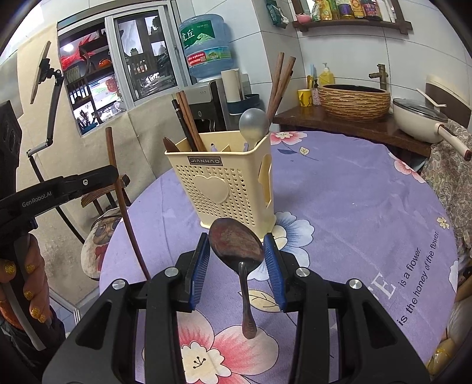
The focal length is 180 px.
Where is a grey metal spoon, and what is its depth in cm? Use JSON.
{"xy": [254, 124], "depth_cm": 20.2}
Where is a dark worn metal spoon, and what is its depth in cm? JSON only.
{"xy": [236, 245], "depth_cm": 11.5}
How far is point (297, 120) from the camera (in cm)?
78.0
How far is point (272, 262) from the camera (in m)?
0.093
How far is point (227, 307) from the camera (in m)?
0.196
